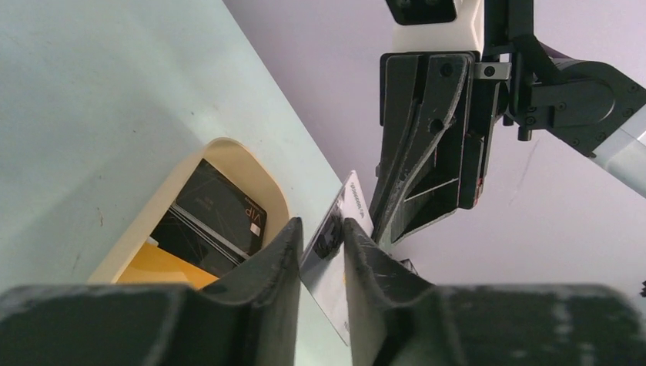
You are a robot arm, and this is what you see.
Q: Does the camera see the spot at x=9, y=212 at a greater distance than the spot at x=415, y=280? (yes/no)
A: Yes.
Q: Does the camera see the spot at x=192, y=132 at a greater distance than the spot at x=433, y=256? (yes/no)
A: No.
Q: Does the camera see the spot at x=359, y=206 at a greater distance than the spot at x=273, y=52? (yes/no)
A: No.
